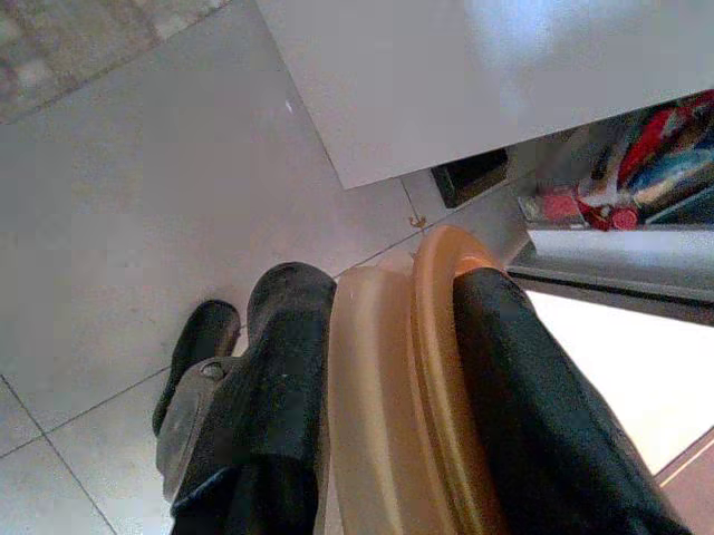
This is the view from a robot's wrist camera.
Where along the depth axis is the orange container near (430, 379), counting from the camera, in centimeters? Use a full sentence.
The orange container near (430, 379) lies at roughly 6.8 cm from the camera.
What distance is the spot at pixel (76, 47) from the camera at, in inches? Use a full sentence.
From the lens, the spot at pixel (76, 47) is about 20.7 in away.
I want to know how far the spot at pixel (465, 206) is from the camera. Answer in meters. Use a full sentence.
From the lens, the spot at pixel (465, 206) is about 0.702 m away.
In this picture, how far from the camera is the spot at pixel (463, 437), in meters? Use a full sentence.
Relative to the camera, the spot at pixel (463, 437) sits at a depth of 0.063 m.
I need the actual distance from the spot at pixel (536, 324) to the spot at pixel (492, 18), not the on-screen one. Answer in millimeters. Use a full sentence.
The spot at pixel (536, 324) and the spot at pixel (492, 18) sit about 235 mm from each other.
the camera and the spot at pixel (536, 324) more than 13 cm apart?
No
